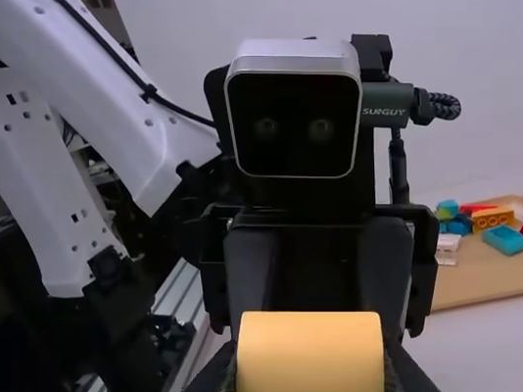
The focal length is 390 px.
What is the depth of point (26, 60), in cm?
24.7
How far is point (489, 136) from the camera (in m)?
0.790
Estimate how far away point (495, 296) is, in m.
0.477
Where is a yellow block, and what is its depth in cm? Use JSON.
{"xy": [309, 367], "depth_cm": 7.9}
